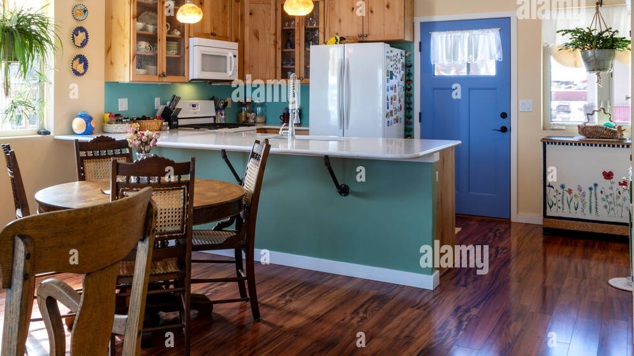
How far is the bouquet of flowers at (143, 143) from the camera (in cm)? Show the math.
Endpoints: (148, 129), (137, 159)
Actual span ~ 16.7 cm
Span in pixels = sqrt((148 - 137)**2 + (159 - 129)**2) = 32 px
Focal length ~ 570 px
Distance from the camera = focal length * actual span / span in pixels = 570 * 16.7 / 32 = 297.5 cm
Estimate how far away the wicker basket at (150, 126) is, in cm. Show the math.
Endpoints: (133, 124), (163, 124)
Actual span ~ 27.1 cm
Span in pixels = 163 - 133 = 30 px
Distance from the camera = focal length * actual span / span in pixels = 570 * 27.1 / 30 = 514.9 cm
